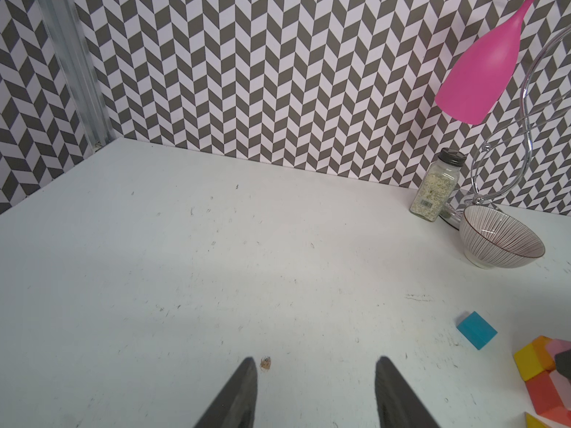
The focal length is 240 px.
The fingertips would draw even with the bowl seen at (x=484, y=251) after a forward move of 24 centimetres.
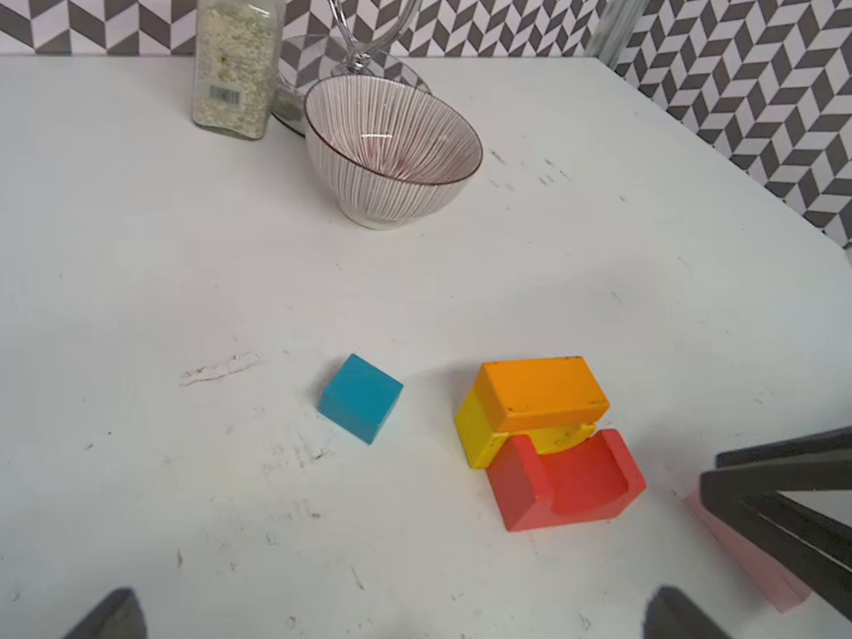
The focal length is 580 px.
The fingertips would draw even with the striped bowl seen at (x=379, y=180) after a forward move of 26 centimetres.
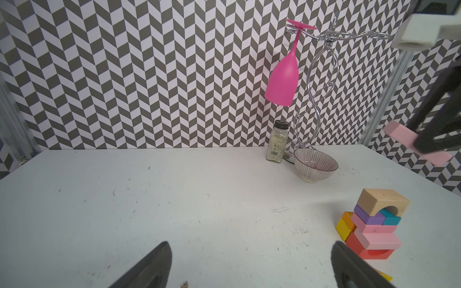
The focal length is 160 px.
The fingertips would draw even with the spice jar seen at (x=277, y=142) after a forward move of 38 centimetres.
